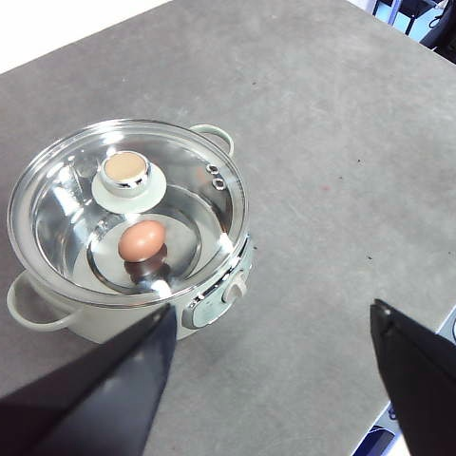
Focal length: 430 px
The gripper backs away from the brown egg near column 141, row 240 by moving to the right.
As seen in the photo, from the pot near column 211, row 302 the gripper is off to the right.
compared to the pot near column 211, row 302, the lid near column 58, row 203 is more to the left in this shot.
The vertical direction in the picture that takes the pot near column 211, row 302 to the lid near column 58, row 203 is up.
